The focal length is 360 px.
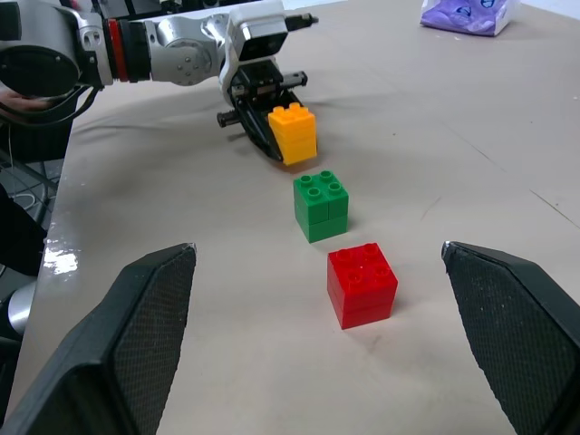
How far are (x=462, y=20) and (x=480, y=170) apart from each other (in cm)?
31.6

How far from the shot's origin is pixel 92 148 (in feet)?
1.035

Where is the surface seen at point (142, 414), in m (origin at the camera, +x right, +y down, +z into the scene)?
(-0.025, 0.034, 0.061)

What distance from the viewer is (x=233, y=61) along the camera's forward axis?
10.28 inches

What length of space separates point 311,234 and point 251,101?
0.429ft

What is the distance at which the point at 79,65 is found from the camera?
0.253 metres

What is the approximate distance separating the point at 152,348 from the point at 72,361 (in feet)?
0.048

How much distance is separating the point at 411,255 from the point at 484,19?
42.9 cm

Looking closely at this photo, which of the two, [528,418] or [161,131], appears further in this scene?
[161,131]

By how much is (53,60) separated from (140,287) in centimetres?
23.9

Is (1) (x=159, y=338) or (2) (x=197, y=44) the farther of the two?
(2) (x=197, y=44)

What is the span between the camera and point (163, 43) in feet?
0.896

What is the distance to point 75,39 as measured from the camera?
249 mm

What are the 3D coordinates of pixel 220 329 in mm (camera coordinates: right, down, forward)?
(-25, 43, 136)

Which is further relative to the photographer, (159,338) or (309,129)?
(309,129)

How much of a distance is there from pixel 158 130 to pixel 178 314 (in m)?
0.290

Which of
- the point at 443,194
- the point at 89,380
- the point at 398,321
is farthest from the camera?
the point at 443,194

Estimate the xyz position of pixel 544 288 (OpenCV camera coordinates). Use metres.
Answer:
(0.046, 0.013, 0.063)

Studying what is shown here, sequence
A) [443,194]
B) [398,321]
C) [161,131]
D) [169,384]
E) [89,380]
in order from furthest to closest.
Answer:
[161,131] > [443,194] > [398,321] > [169,384] > [89,380]

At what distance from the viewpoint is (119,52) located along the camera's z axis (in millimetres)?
268

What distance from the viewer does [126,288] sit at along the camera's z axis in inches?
2.56

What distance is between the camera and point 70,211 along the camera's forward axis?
9.98 inches

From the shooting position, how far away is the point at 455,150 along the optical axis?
0.273 meters
